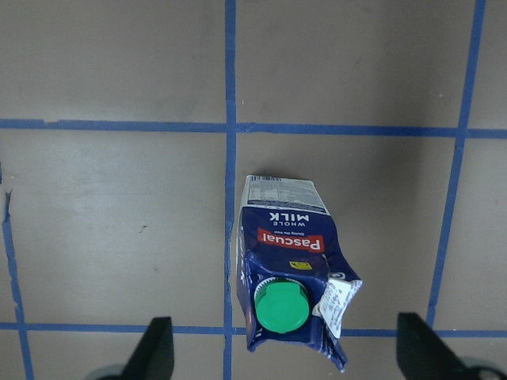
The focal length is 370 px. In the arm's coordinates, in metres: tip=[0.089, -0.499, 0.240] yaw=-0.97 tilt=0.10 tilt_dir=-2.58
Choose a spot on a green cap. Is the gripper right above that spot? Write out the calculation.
Green cap: at (282, 308)
Spot straight below the gripper: (277, 277)
Gap right in the image ≈ 0.003 m
Gap up in the image ≈ -0.019 m
Image right, in the arm's axes = (cos(yaw), sin(yaw)) = (cos(-0.97), sin(-0.97)) = (0.565, -0.825)
Image up, in the arm's axes = (-sin(yaw), cos(yaw)) = (0.825, 0.565)
Move = gap right × image right + gap up × image up = 0.003 × (0.565, -0.825) + (-0.019) × (0.825, 0.565) = (-0.014, -0.013) m
New position = tip + move = (0.089, -0.499) + (-0.014, -0.013) = (0.075, -0.512) m
Distance to move = √((-0.014)² + (-0.013)²) = 0.019 m
Lined up (within 0.02 m)? 0.019 < 0.02, so yes
